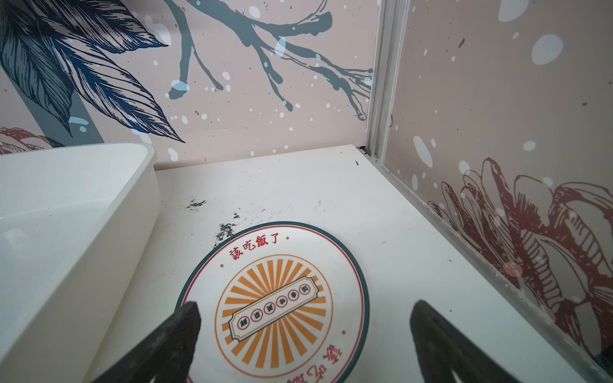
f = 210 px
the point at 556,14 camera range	7 inches
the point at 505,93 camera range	9 inches
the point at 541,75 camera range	8 inches
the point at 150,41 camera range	14 inches
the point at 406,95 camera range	16 inches
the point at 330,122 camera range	20 inches
